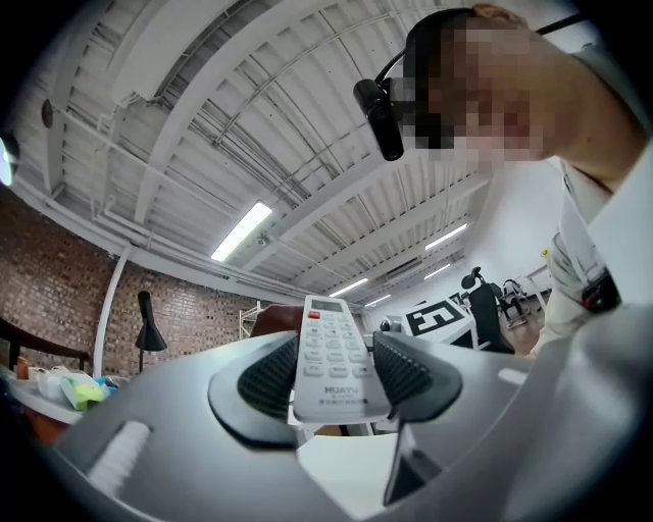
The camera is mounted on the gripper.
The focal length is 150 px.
please estimate depth for the surface at <432, 320>
No need to be exact. 15 centimeters from the camera.
please estimate depth for the surface at <286, 263>
No need to be exact. 340 centimeters from the camera.
please estimate depth for the surface at <455, 250>
No need to be exact. 449 centimeters from the camera.
please estimate depth for the surface at <250, 251>
No need to be exact. 254 centimeters from the camera.
please estimate depth for the surface at <390, 299>
No need to be exact. 546 centimeters from the camera.
please estimate depth for the surface at <235, 132>
No need to be exact. 123 centimeters from the camera.
Depth to the surface at <349, 298>, please. No need to be exact. 541 centimeters or so.
For the log: distance between the surface at <250, 251> and the surface at <455, 250>? No need to be exact. I get 603 centimeters.
